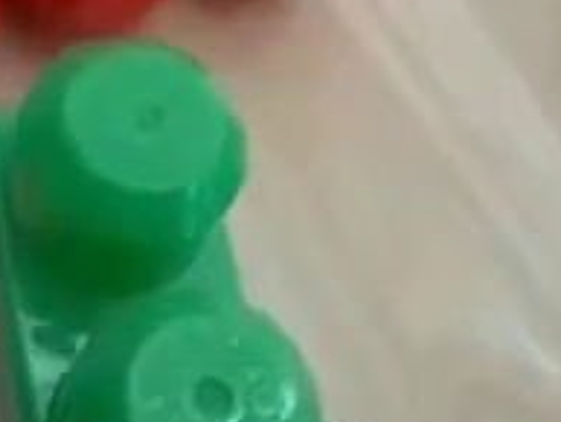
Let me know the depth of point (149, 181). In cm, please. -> 10.2 cm
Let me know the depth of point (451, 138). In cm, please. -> 17.0 cm
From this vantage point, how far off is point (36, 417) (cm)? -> 10.5 cm
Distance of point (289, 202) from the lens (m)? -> 0.153 m
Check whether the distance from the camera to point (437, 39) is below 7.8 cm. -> no
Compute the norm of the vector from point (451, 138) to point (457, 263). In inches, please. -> 0.9 in
